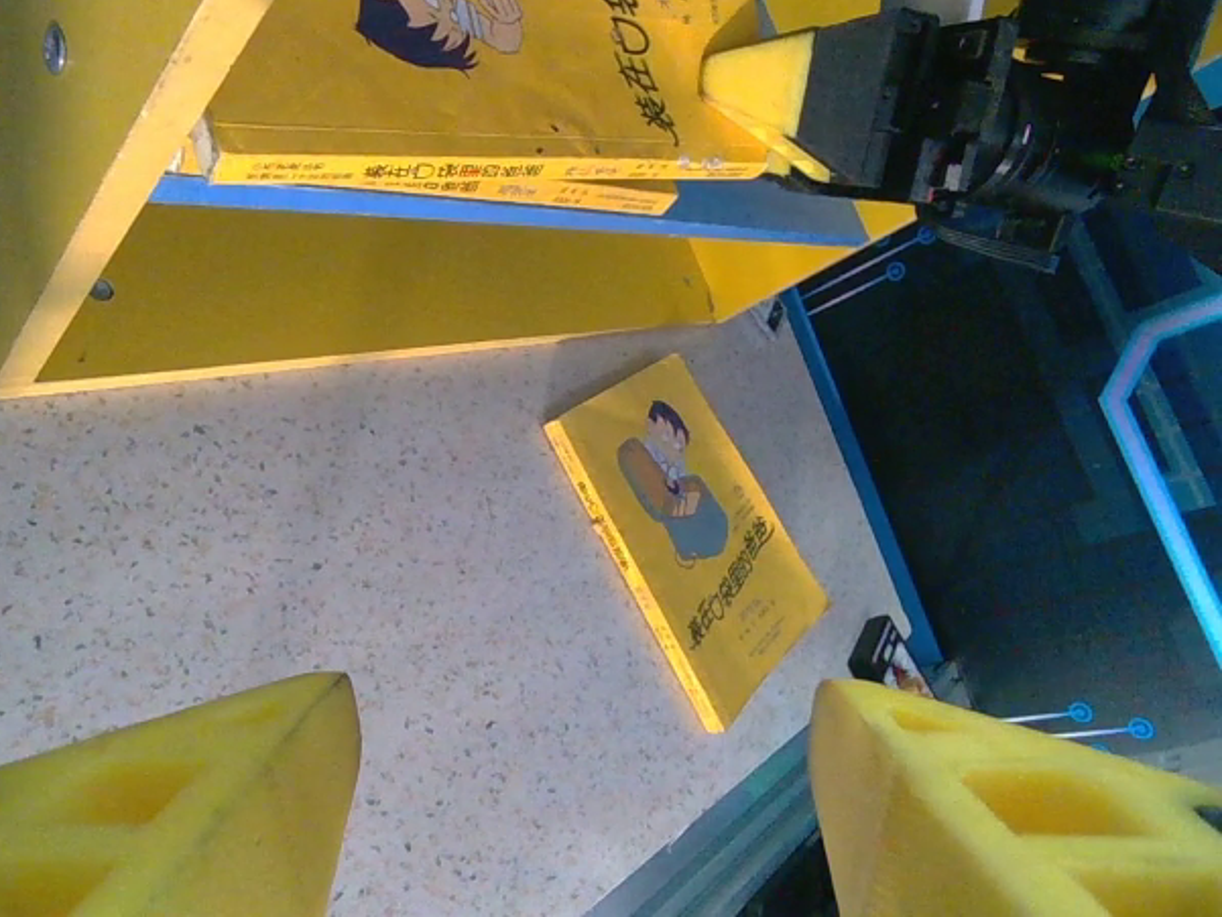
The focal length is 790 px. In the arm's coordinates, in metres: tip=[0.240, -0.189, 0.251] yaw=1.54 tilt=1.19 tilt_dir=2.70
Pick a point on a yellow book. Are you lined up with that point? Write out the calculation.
Yellow book: pixel (726, 592)
Going straight down, the gripper lands at: (38, 824)
Offset right in the picture ~ 0.339 m
Offset up in the picture ~ 0.157 m
Picture right, in the arm's axes = (cos(yaw), sin(yaw)) = (cos(1.54), sin(1.54)) = (0.031, 1.000)
Picture up, in the arm's axes = (-sin(yaw), cos(yaw)) = (-1.000, 0.031)
Move = offset right * picture right + offset up * picture up = 0.339 * (0.031, 1.000) + 0.157 * (-1.000, 0.031) = (-0.146, 0.344) m
Goal = tip + move = (0.240, -0.189) + (-0.146, 0.344) = (0.094, 0.155) m
Distance to move = sqrt((-0.146)**2 + 0.344**2) = 0.374 m
Lined up (within 0.02 m)? 0.374 >= 0.02, so no
